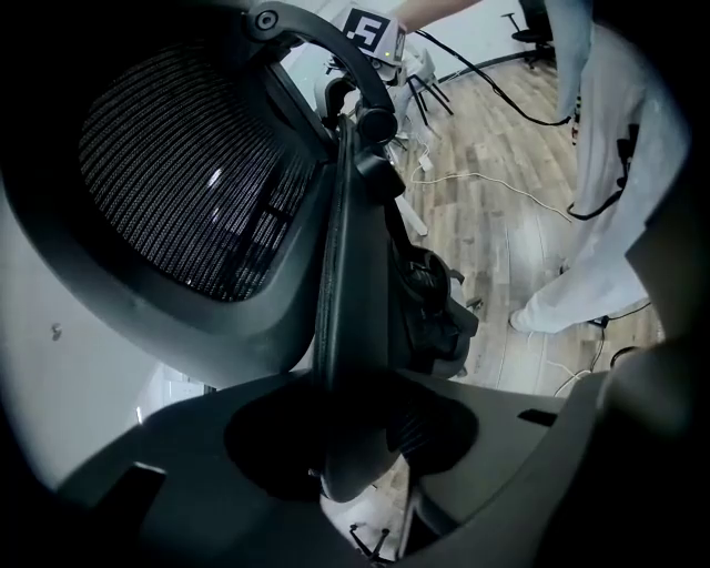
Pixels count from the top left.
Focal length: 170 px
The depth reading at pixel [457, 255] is 95 centimeters.
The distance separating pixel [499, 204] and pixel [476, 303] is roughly 66 centimeters.
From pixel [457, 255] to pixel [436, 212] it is 41 centimeters.
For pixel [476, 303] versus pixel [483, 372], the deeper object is pixel [476, 303].
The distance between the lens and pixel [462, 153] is 107 centimeters.
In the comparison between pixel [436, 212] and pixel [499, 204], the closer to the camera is pixel [499, 204].
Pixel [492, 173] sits 87 centimeters from the camera.
